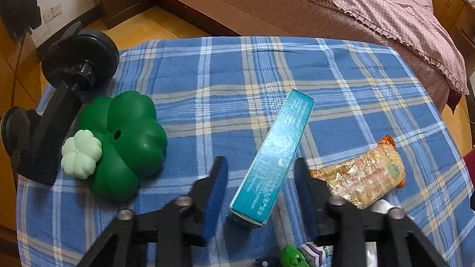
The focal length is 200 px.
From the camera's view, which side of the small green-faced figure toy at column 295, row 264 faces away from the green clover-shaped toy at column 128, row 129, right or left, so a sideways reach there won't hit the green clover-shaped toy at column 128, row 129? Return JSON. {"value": "right"}
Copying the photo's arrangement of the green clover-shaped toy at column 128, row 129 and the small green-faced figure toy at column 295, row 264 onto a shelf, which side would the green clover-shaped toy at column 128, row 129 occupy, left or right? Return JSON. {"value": "left"}
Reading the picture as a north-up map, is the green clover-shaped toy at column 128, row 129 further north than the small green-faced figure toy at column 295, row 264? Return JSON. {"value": "yes"}
